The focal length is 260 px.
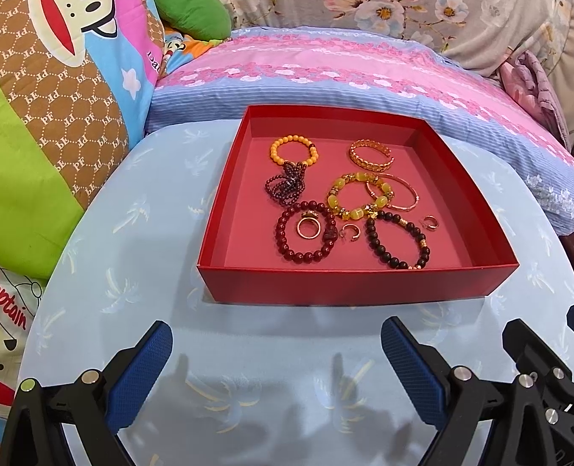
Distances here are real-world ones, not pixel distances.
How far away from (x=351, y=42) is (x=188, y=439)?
1.075 meters

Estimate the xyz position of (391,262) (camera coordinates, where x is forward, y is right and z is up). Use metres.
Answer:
(0.200, 0.086, -0.023)

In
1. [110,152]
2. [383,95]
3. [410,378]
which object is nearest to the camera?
[410,378]

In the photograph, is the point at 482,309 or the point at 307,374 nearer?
the point at 307,374

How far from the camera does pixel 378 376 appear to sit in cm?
14.9

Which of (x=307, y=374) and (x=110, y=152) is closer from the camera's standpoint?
(x=307, y=374)

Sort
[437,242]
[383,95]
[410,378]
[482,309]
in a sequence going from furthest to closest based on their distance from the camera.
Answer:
[383,95], [437,242], [482,309], [410,378]

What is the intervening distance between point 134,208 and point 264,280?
187mm

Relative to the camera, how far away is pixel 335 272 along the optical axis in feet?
0.470

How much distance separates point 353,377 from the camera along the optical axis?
0.149m

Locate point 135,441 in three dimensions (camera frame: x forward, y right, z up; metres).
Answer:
(0.110, -0.100, -0.139)

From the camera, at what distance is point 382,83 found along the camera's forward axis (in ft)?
1.410

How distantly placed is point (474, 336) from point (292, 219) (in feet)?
0.628

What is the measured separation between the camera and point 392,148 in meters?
0.323

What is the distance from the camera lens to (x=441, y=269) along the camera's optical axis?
0.143 m

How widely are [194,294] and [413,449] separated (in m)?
0.198

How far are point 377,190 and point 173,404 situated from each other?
0.268 m

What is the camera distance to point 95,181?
10.63 inches

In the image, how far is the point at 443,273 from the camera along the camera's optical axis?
5.73 inches

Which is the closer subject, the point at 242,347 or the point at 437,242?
the point at 242,347

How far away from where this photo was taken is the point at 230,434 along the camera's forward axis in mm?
124

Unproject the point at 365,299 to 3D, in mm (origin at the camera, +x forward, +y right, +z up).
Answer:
(172, 55, -45)

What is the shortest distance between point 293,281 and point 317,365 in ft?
0.200
